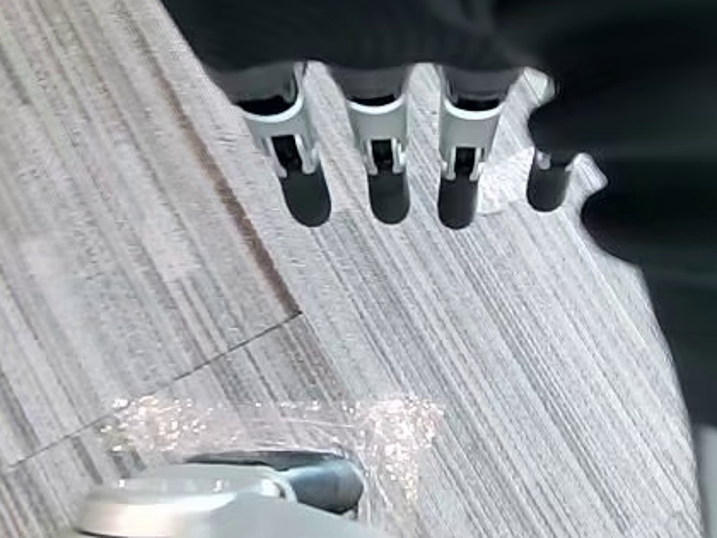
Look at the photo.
### How far back from the lens is the spot at x=434, y=231 in inches? Reply in plain English.
25.0 inches.

### How far back from the lens is the spot at x=673, y=526 in inches? Reply in plain English.
21.9 inches.

### How far back from the lens is the spot at x=43, y=12 in inches? Reply in plain English.
27.4 inches.

### How far back from the lens is the spot at x=233, y=523 in inches? Reply in plain English.
6.9 inches.

### How far back from the lens is the spot at x=96, y=250 in inches? Reply in plain English.
25.3 inches.

### How far back from the lens is the spot at x=629, y=200 in inches? Reply in plain English.
3.2 inches.

### Work out how far the spot at x=434, y=231 is from the spot at x=43, y=12. Answer in inches. Reply in plain English.
roughly 22.0 inches

